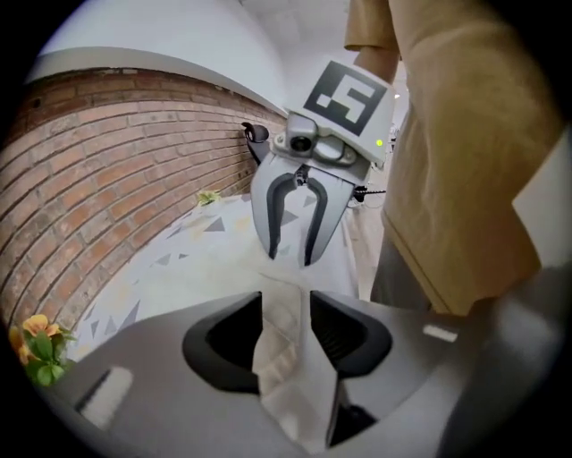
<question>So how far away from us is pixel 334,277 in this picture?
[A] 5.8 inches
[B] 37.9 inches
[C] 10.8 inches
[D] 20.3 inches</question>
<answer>A</answer>
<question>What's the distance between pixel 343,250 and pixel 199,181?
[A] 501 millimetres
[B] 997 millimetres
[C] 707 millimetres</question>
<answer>C</answer>
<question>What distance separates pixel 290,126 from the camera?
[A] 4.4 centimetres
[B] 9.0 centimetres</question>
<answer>B</answer>
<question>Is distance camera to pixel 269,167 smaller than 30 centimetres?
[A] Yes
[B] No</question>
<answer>A</answer>
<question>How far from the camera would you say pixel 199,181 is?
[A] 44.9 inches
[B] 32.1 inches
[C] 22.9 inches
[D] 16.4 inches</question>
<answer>C</answer>
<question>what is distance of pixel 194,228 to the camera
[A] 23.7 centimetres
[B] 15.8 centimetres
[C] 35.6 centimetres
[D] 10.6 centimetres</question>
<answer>C</answer>
